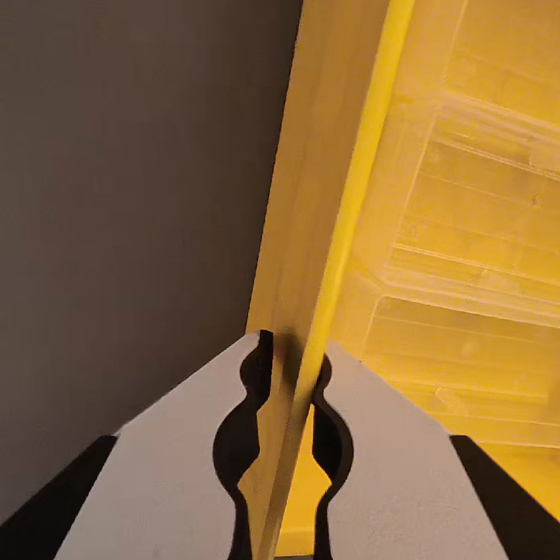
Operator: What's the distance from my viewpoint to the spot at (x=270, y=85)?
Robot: Its depth is about 193 mm.
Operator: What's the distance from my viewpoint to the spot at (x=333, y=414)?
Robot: Its depth is about 98 mm.
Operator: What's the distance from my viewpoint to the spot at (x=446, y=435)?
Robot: Its depth is about 90 mm.
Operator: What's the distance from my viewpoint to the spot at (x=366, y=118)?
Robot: Its depth is about 110 mm.
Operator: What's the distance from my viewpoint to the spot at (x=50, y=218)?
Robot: Its depth is about 187 mm.
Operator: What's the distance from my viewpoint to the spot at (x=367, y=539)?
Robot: Its depth is about 69 mm.
